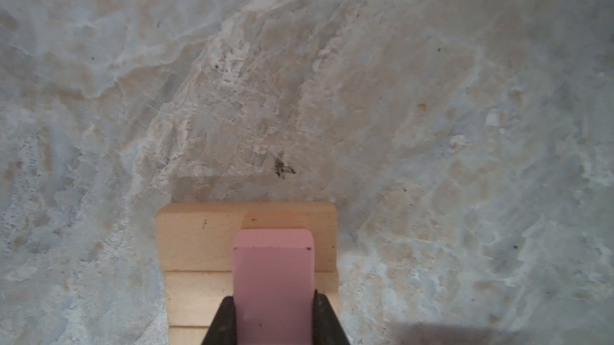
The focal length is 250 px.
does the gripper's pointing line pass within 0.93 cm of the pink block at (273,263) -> no
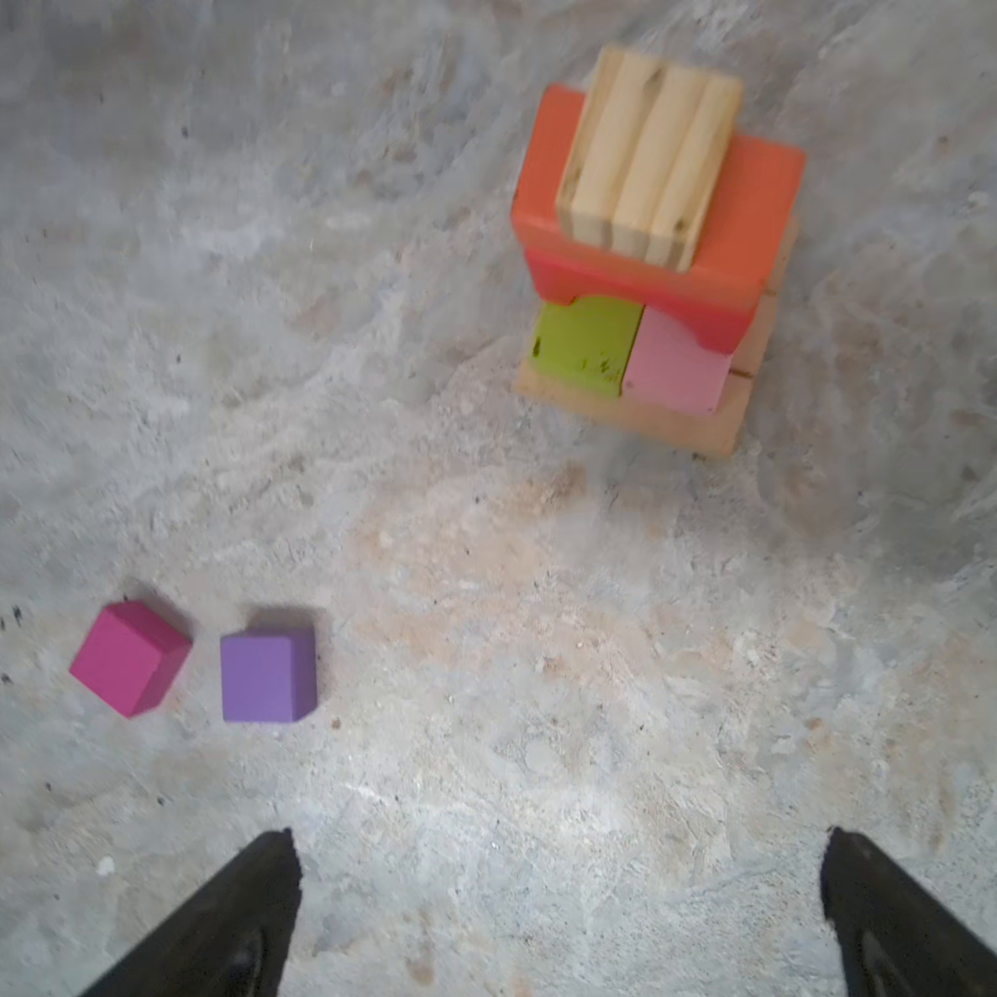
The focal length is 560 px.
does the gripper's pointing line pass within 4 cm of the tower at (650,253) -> no
